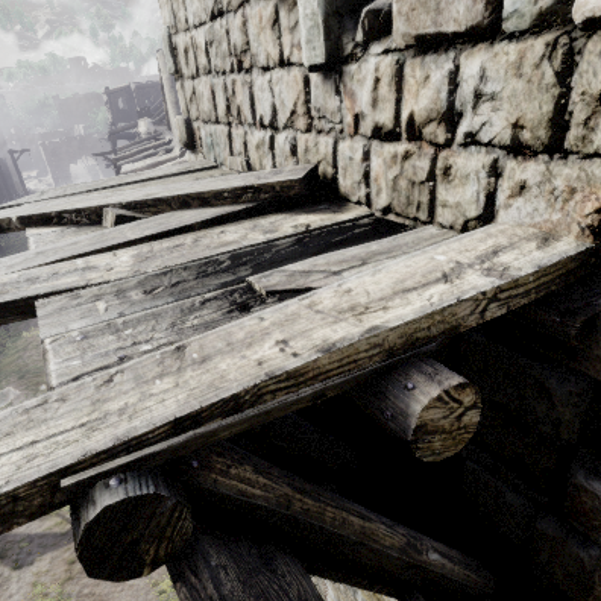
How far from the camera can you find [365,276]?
199 cm

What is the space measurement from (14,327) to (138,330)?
69.0ft

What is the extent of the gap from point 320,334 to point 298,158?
2.64 m

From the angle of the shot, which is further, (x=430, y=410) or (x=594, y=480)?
(x=594, y=480)

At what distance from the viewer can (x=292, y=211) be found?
11.1ft

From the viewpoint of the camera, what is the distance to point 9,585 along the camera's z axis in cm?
788

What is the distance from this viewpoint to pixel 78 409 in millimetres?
1445

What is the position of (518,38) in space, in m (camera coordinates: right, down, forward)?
(0.85, -1.00, 2.06)

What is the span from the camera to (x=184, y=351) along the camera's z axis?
1.67 meters

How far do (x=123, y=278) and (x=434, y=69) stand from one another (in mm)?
1840

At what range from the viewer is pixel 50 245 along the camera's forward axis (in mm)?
3275

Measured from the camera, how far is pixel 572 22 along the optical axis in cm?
188

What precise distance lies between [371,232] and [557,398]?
4.38ft

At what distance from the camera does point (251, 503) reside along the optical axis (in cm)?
154

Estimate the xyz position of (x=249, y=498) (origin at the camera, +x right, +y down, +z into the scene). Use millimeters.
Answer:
(-168, 660, 1534)

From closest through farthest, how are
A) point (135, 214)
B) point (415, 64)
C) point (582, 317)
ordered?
point (582, 317) → point (415, 64) → point (135, 214)

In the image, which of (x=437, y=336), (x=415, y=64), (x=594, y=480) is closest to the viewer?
(x=437, y=336)

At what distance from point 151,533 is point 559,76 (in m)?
2.10

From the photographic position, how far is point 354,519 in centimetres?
189

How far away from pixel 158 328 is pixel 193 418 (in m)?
0.74

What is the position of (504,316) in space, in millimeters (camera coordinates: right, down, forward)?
(938, 84, 2226)

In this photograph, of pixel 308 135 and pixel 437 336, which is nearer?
pixel 437 336

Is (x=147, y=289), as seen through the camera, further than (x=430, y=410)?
Yes
